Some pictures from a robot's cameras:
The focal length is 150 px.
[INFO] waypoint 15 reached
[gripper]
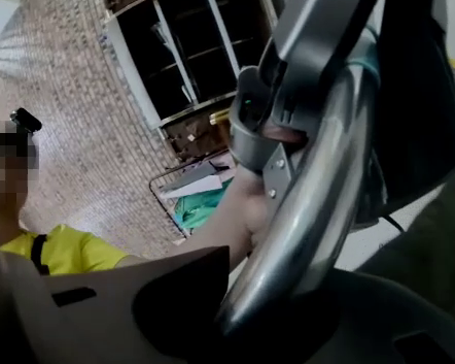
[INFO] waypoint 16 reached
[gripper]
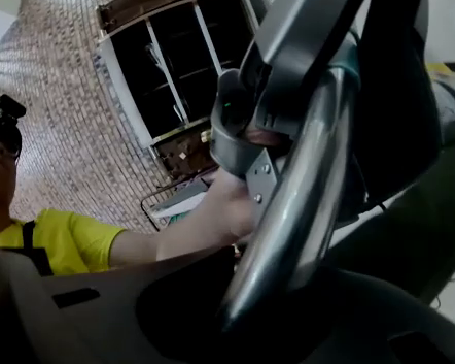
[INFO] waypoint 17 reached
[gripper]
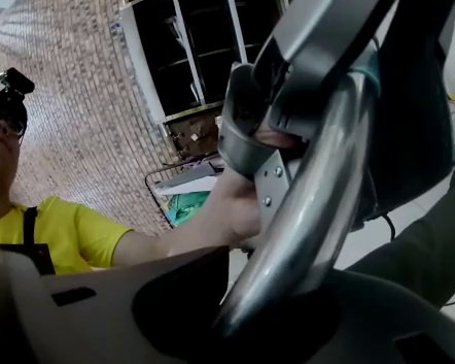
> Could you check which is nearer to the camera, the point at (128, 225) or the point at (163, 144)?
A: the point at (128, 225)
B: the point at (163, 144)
B: the point at (163, 144)
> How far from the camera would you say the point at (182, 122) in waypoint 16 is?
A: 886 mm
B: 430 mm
A: 886 mm
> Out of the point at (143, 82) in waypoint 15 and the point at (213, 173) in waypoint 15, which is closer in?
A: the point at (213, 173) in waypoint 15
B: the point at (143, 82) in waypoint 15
B: the point at (143, 82) in waypoint 15
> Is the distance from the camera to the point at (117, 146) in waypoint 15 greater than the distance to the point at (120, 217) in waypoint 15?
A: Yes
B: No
B: No
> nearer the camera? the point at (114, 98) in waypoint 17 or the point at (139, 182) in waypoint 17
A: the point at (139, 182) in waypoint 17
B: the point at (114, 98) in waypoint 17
B: the point at (114, 98) in waypoint 17
